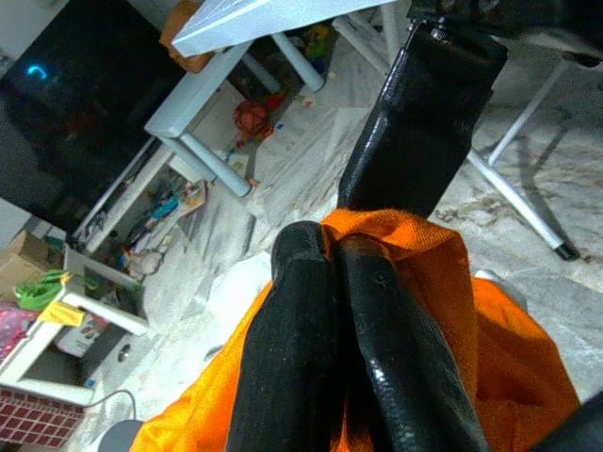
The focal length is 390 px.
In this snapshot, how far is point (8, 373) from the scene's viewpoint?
4.806 ft

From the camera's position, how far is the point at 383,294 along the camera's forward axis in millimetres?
64

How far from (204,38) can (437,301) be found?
2.580 ft

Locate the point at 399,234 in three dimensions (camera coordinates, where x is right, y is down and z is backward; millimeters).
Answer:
(22, 2, -88)

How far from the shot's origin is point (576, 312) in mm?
748

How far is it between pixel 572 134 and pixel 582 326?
480 mm

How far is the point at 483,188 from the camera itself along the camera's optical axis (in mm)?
993

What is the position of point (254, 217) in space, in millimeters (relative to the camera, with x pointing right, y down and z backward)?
(-213, -31, -1618)

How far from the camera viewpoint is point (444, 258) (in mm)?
89

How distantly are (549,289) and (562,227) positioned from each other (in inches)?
5.85

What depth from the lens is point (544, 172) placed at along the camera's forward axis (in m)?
0.92

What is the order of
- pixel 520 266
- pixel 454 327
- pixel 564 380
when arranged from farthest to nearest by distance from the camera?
pixel 520 266
pixel 564 380
pixel 454 327

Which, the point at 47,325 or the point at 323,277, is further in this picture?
the point at 47,325

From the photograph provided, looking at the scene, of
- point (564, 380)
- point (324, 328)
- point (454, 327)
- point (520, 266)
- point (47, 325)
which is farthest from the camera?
point (47, 325)

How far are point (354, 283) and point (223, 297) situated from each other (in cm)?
143.1

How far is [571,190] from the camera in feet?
2.83

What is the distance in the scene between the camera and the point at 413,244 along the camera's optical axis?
86 mm

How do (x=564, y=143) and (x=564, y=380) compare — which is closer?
(x=564, y=380)

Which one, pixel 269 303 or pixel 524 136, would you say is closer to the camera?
pixel 269 303

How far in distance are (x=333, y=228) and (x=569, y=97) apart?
1.17 meters

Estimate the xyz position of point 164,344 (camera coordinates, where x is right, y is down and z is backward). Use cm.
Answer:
(-56.8, 48.1, -153.1)

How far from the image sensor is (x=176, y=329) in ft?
5.03

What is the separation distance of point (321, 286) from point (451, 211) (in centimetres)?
103.0
